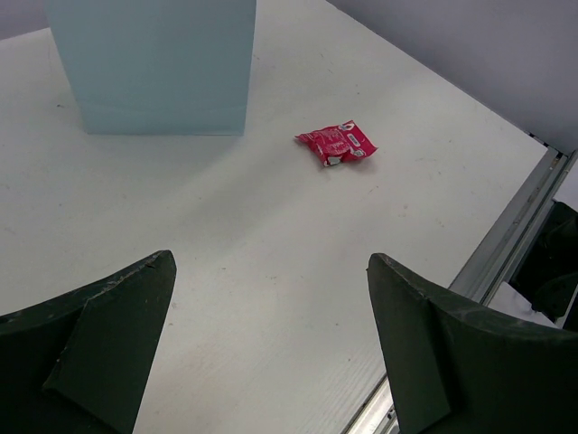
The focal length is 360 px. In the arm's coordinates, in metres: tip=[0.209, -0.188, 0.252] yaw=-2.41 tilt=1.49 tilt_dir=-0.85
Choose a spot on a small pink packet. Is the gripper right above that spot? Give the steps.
Small pink packet: at (336, 144)
Where the gripper would land: (231, 375)
Error right in the picture ≈ 0.121 m
Error up in the picture ≈ 0.310 m
Picture right, in the arm's axes = (cos(yaw), sin(yaw)) = (cos(-2.41), sin(-2.41)) = (-0.744, -0.668)
Picture up, in the arm's axes = (-sin(yaw), cos(yaw)) = (0.668, -0.744)
Move = error right × picture right + error up × picture up = 0.121 × (-0.744, -0.668) + 0.310 × (0.668, -0.744) = (0.117, -0.311) m
Target = tip + move = (0.209, -0.188) + (0.117, -0.311) = (0.326, -0.499) m
Distance to move = √(0.117² + (-0.311)²) = 0.332 m
Lined up (within 0.02 m)? 0.332 ≥ 0.02, so no
